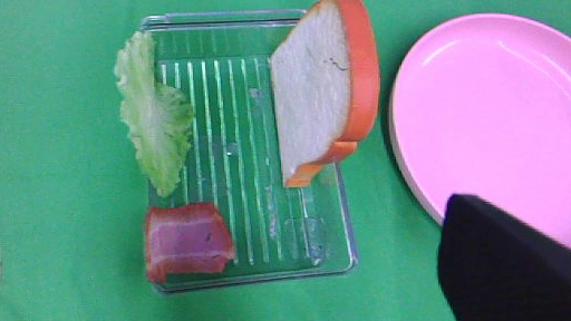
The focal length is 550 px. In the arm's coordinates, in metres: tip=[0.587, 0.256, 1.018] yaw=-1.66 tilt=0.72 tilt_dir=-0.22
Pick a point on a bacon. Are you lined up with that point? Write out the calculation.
Bacon: at (187, 237)
Going straight down, the gripper lands at: (164, 272)
Error right in the image ≈ 0.016 m
Error up in the image ≈ 0.024 m
Image right, in the arm's axes = (cos(yaw), sin(yaw)) = (cos(-1.66), sin(-1.66)) = (-0.089, -0.996)
Image up, in the arm's axes = (-sin(yaw), cos(yaw)) = (0.996, -0.089)
Move = error right × image right + error up × image up = 0.016 × (-0.089, -0.996) + 0.024 × (0.996, -0.089) = (0.022, -0.018) m
New position = tip + move = (0.587, 0.256) + (0.022, -0.018) = (0.609, 0.238) m
Length of the move = √(0.022² + (-0.018)²) = 0.028 m
Lined up (within 0.02 m)? 0.028 ≥ 0.02, so no
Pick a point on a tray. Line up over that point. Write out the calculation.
Tray: at (289, 232)
Going straight down, the gripper lands at: (164, 272)
Error right in the image ≈ 0.092 m
Error up in the image ≈ 0.029 m
Image right, in the arm's axes = (cos(yaw), sin(yaw)) = (cos(-1.66), sin(-1.66)) = (-0.089, -0.996)
Image up, in the arm's axes = (-sin(yaw), cos(yaw)) = (0.996, -0.089)
Move = error right × image right + error up × image up = 0.092 × (-0.089, -0.996) + 0.029 × (0.996, -0.089) = (0.021, -0.094) m
New position = tip + move = (0.587, 0.256) + (0.021, -0.094) = (0.608, 0.162) m
Length of the move = √(0.021² + (-0.094)²) = 0.096 m
Already lined up (within 0.02 m)? 0.096 ≥ 0.02, so no
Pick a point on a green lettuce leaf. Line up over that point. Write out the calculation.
Green lettuce leaf: at (157, 113)
Going straight down, the gripper lands at: (164, 272)
Error right in the image ≈ -0.010 m
Error up in the image ≈ 0.112 m
Image right, in the arm's axes = (cos(yaw), sin(yaw)) = (cos(-1.66), sin(-1.66)) = (-0.089, -0.996)
Image up, in the arm's axes = (-sin(yaw), cos(yaw)) = (0.996, -0.089)
Move = error right × image right + error up × image up = -0.010 × (-0.089, -0.996) + 0.112 × (0.996, -0.089) = (0.112, 0.000) m
New position = tip + move = (0.587, 0.256) + (0.112, 0.000) = (0.699, 0.256) m
Length of the move = √(0.112² + 0.000²) = 0.112 m
Already lined up (within 0.02 m)? 0.112 ≥ 0.02, so no
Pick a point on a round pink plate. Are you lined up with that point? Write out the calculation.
Round pink plate: at (484, 109)
Going straight down, the gripper lands at: (164, 272)
Error right in the image ≈ 0.259 m
Error up in the image ≈ 0.133 m
Image right, in the arm's axes = (cos(yaw), sin(yaw)) = (cos(-1.66), sin(-1.66)) = (-0.089, -0.996)
Image up, in the arm's axes = (-sin(yaw), cos(yaw)) = (0.996, -0.089)
Move = error right × image right + error up × image up = 0.259 × (-0.089, -0.996) + 0.133 × (0.996, -0.089) = (0.109, -0.270) m
New position = tip + move = (0.587, 0.256) + (0.109, -0.270) = (0.696, -0.014) m
Length of the move = √(0.109² + (-0.270)²) = 0.291 m
Lined up (within 0.02 m)? 0.291 ≥ 0.02, so no
